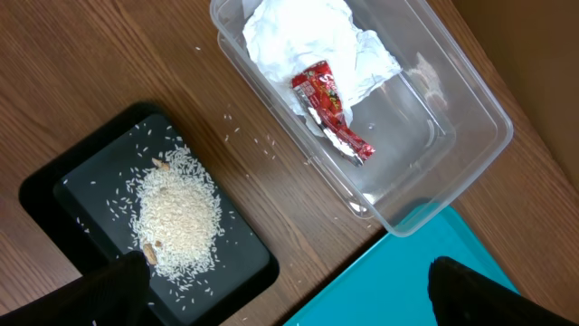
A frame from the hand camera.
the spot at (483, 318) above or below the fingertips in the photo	below
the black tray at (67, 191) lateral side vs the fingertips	left
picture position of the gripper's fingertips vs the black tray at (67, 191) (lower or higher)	lower
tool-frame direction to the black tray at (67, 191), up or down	down
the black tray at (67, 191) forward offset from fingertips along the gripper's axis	9.4 inches
